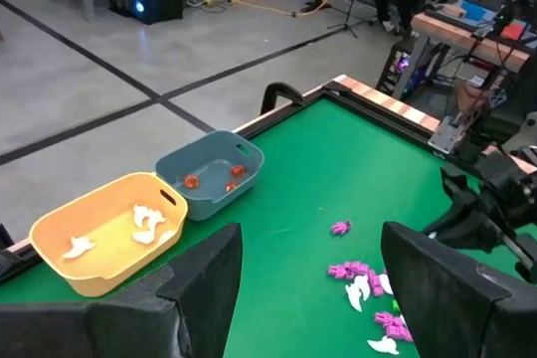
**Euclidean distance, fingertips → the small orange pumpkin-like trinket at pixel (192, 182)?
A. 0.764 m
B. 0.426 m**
B. 0.426 m

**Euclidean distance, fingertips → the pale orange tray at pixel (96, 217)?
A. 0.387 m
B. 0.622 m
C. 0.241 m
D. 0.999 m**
A. 0.387 m

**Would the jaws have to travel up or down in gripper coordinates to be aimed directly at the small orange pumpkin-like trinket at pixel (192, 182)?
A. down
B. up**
A. down

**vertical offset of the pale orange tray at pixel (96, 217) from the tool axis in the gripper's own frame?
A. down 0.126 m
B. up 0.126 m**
A. down 0.126 m

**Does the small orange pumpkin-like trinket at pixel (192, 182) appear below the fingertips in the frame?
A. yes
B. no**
B. no

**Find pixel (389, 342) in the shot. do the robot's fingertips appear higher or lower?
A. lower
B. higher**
B. higher

